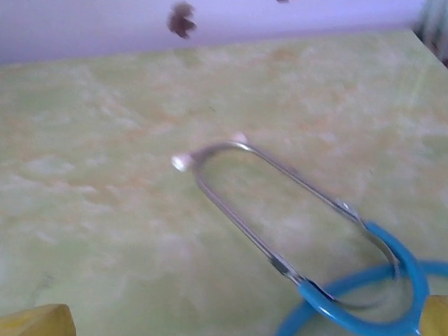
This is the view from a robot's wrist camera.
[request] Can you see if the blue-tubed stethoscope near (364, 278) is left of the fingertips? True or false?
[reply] false
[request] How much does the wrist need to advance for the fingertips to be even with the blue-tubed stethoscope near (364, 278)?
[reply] approximately 3.5 inches
